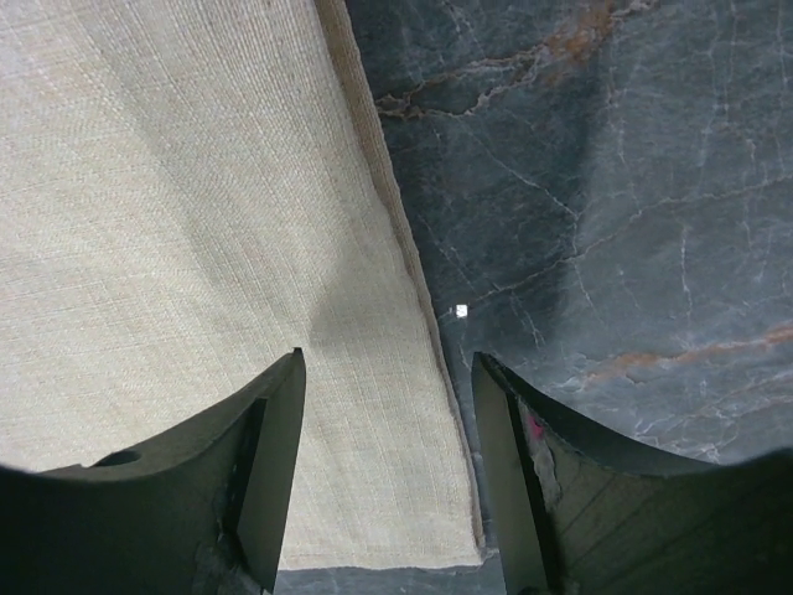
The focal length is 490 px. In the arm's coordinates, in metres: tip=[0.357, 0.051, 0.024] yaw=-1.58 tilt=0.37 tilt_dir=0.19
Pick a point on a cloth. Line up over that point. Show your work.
Cloth: at (205, 223)
Going straight down, the gripper lands at: (391, 343)
Offset right in the image ≈ -0.054 m
Offset up in the image ≈ 0.042 m
Image right, in the arm's axes = (cos(yaw), sin(yaw)) = (cos(-1.58), sin(-1.58)) = (-0.009, -1.000)
Image up, in the arm's axes = (-sin(yaw), cos(yaw)) = (1.000, -0.009)
Move = offset right × image right + offset up × image up = -0.054 × (-0.009, -1.000) + 0.042 × (1.000, -0.009) = (0.042, 0.054) m
Goal = tip + move = (0.357, 0.051) + (0.042, 0.054) = (0.399, 0.105) m
Length of the move = √(0.042² + 0.054²) = 0.068 m
Lined up before the move (within 0.02 m)? 0.068 ≥ 0.02, so no
